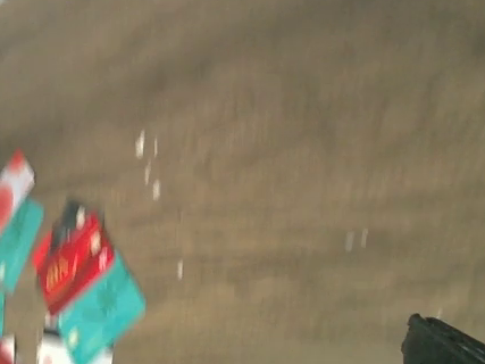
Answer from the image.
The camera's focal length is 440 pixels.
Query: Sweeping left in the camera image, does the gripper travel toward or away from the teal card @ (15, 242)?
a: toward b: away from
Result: a
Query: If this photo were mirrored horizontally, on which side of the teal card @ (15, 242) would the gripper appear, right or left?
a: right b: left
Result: b
